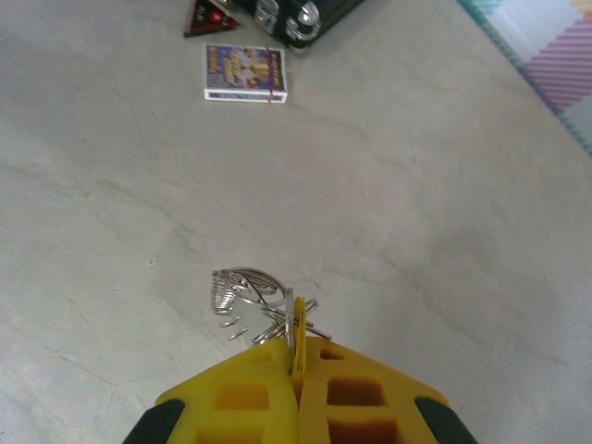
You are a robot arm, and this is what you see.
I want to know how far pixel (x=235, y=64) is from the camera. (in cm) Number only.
38.9
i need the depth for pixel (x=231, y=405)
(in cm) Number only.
7.2
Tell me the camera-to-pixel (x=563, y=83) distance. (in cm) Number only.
49.9
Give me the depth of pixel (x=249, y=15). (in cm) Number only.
42.8
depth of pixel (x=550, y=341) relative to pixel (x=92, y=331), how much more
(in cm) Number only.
9.5
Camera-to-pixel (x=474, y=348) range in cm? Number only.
38.2
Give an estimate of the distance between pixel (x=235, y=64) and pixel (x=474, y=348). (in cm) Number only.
39.5
